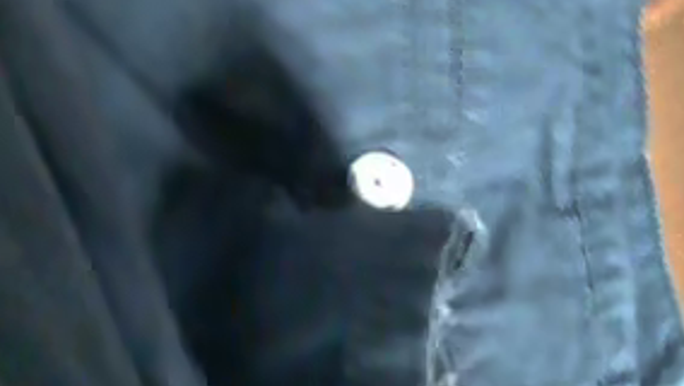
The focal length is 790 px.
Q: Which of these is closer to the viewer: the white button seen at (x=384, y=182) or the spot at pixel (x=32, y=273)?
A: The nearer one is the spot at pixel (x=32, y=273).
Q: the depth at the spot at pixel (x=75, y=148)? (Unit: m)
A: That's 0.126 m.
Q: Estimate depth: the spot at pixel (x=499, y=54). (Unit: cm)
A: The camera is 20.5 cm from the spot at pixel (x=499, y=54).
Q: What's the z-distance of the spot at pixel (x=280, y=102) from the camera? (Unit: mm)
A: The depth is 169 mm.
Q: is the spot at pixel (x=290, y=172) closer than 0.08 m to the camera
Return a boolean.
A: False
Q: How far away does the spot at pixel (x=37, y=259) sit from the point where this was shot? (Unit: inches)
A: The spot at pixel (x=37, y=259) sits about 4.2 in away.
